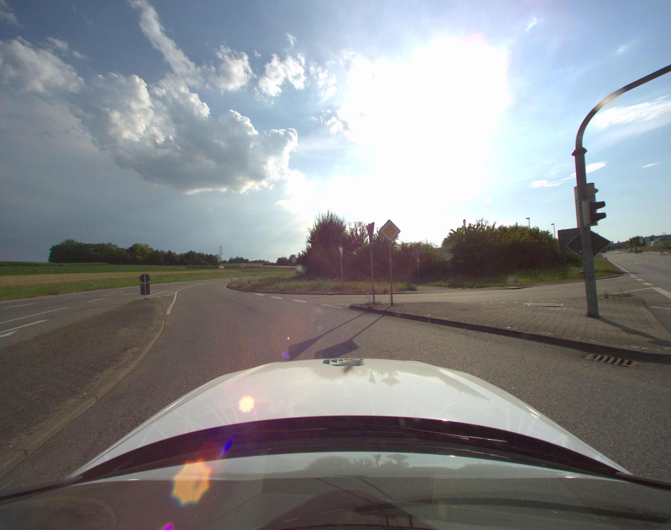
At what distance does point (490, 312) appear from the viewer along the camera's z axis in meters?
7.43

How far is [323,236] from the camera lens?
35170 millimetres

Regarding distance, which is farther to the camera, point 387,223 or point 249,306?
point 249,306

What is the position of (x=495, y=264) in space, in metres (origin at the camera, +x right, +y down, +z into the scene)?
(14.96, 0.13, 24.26)

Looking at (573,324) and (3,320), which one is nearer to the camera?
(573,324)

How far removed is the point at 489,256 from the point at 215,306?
22665mm

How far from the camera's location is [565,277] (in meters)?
19.5

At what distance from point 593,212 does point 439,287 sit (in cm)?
1125

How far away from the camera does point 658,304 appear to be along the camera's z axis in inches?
290

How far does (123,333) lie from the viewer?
262 inches

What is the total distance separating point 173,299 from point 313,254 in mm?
18722

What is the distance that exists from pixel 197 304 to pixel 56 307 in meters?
10.1

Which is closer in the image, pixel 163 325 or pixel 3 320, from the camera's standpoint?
pixel 163 325

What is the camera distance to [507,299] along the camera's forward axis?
1024 cm

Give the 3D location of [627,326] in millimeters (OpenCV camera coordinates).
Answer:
(6086, 1323, 5312)

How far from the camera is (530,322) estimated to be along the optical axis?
5.92 meters

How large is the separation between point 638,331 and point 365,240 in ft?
91.1

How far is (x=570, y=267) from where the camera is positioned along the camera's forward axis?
93.1ft

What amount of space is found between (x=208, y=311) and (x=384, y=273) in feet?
59.4

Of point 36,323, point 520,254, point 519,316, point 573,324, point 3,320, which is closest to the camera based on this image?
point 573,324

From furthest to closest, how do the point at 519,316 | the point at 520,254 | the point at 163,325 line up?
the point at 520,254
the point at 163,325
the point at 519,316

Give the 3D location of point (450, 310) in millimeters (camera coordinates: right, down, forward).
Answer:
(3372, 1424, 7646)

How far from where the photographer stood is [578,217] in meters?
6.60
